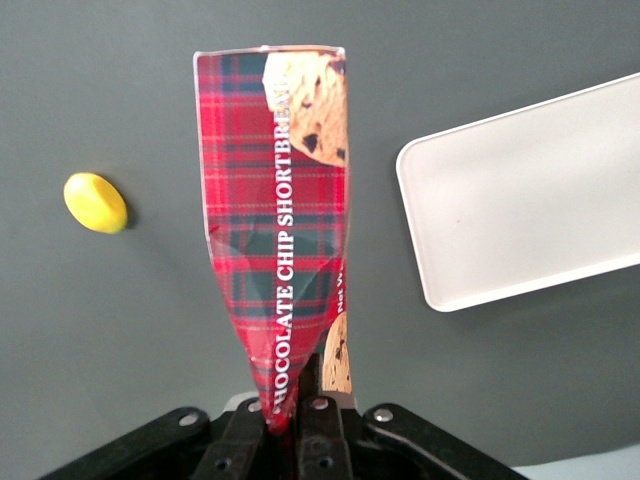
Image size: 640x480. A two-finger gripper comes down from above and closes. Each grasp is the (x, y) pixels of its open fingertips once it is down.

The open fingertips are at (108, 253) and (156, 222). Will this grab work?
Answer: No

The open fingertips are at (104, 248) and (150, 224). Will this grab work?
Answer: No

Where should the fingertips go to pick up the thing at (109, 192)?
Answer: [[96, 167], [123, 231]]

